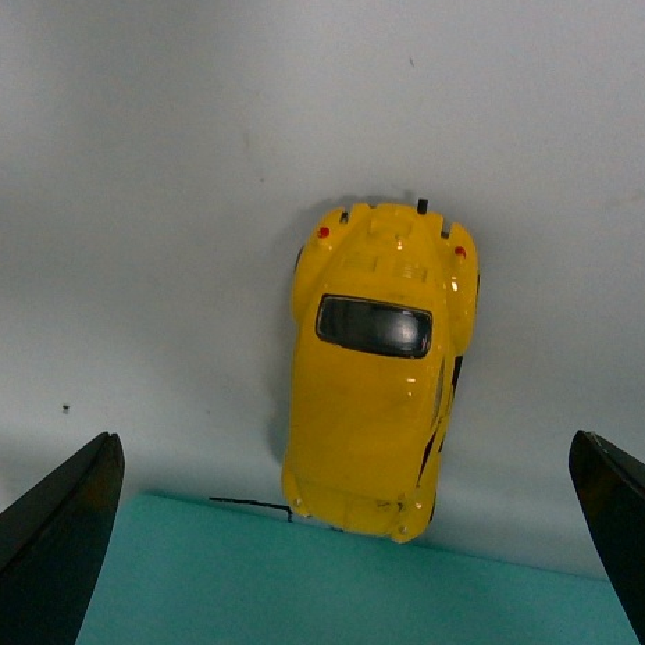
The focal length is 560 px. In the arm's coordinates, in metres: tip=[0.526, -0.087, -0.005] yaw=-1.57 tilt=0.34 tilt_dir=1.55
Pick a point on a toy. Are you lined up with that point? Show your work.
Toy: pixel (384, 369)
Going straight down, the gripper lands at: (374, 345)
Gap right in the image ≈ 0.003 m
Gap up in the image ≈ -0.005 m
Image right, in the arm's axes = (cos(yaw), sin(yaw)) = (cos(-1.57), sin(-1.57)) = (0.001, -1.000)
Image up, in the arm's axes = (-sin(yaw), cos(yaw)) = (1.000, 0.001)
Move = gap right × image right + gap up × image up = 0.003 × (0.001, -1.000) + (-0.005) × (1.000, 0.001) = (-0.005, -0.003) m
Goal = tip + move = (0.526, -0.087) + (-0.005, -0.003) = (0.521, -0.090) m
Distance to move = √((-0.005)² + (-0.003)²) = 0.006 m
Lined up (within 0.02 m)? 0.006 < 0.02, so yes
